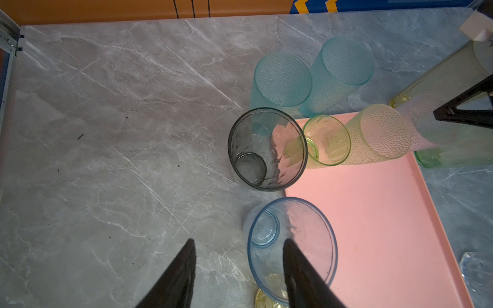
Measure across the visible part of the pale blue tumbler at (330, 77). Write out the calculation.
True size ≈ 6.9 cm
Opposite edges: (311, 66), (353, 91)
Size in pixels = √((353 − 311)² + (91 − 66)²) = 49 px
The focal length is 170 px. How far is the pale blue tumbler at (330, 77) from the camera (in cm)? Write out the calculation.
Distance = focal length × true size ÷ size in pixels = 170 × 6.9 ÷ 49 = 23.9 cm
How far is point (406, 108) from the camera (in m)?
0.25
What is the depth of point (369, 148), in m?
0.23
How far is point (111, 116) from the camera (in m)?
0.31
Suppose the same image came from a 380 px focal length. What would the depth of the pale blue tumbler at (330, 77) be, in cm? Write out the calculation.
Distance = focal length × true size ÷ size in pixels = 380 × 6.9 ÷ 49 = 53.5 cm
